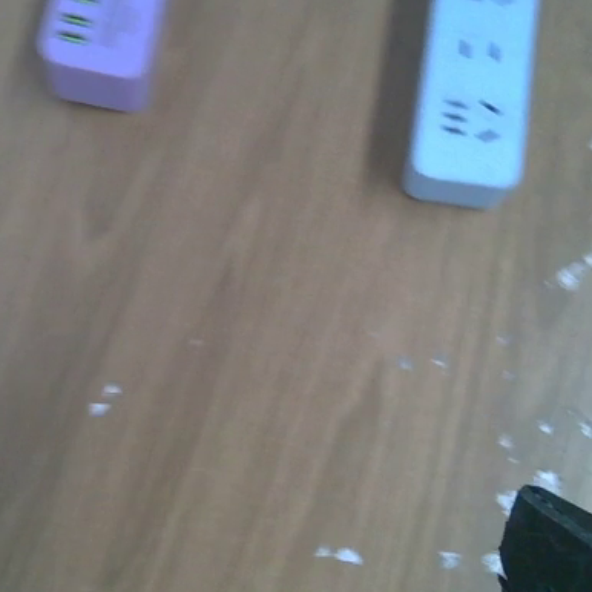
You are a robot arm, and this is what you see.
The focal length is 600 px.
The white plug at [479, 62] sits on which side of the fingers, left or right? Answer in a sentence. To center on the white plug at [479, 62], the arm must translate right.
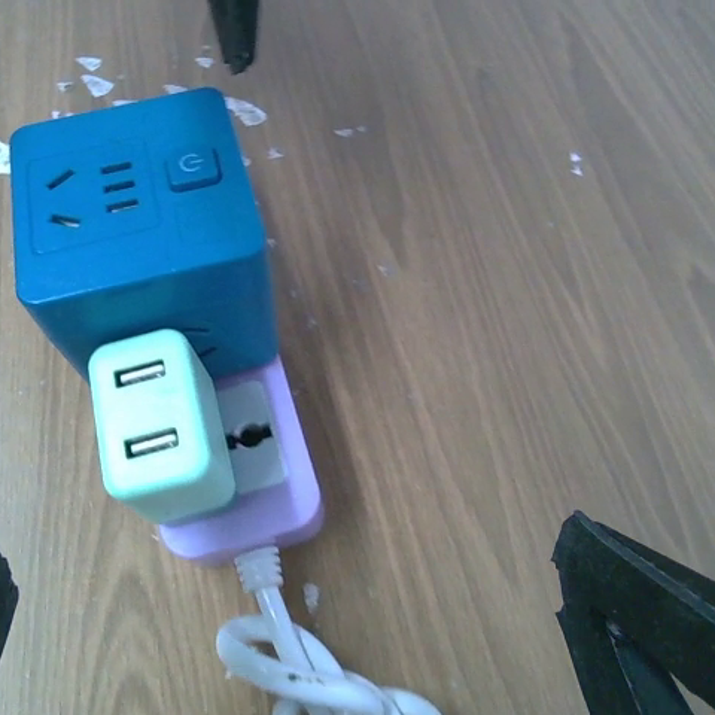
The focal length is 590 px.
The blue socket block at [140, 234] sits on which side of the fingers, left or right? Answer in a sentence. To center on the blue socket block at [140, 234], the arm must translate left.
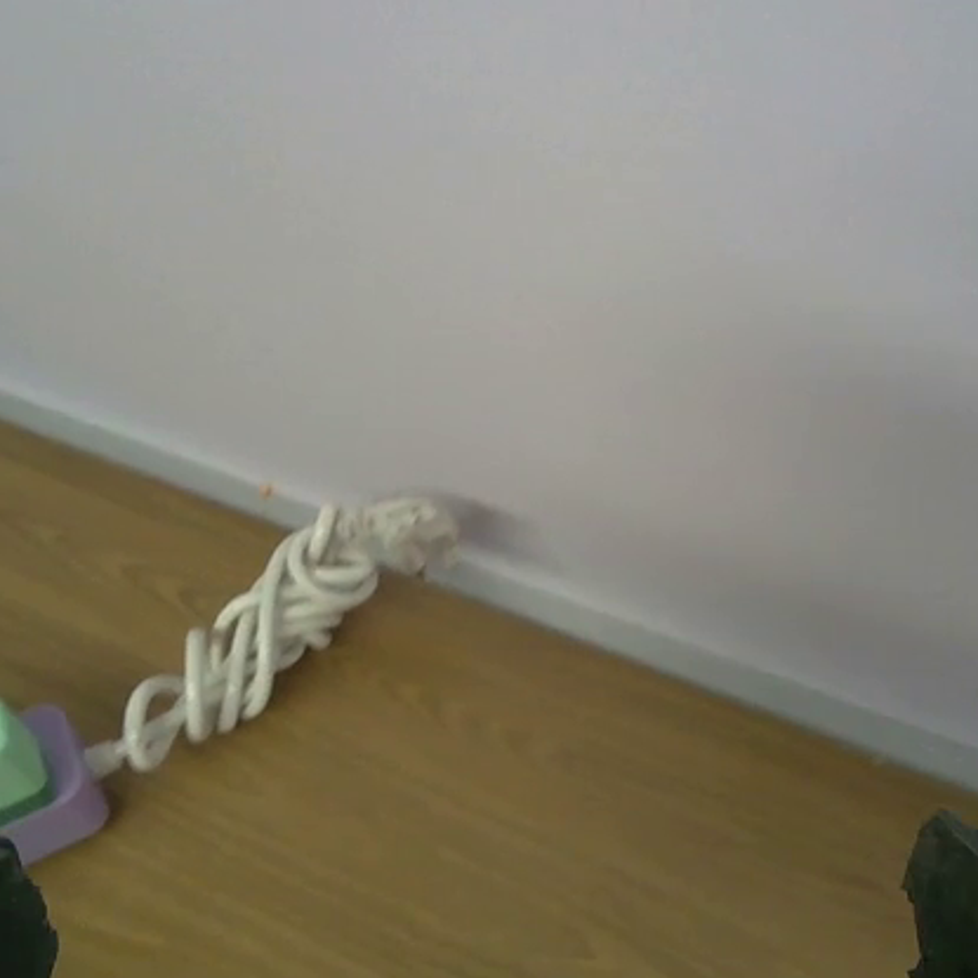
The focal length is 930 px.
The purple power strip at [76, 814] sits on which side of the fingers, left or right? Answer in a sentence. To center on the purple power strip at [76, 814], the arm must translate left.
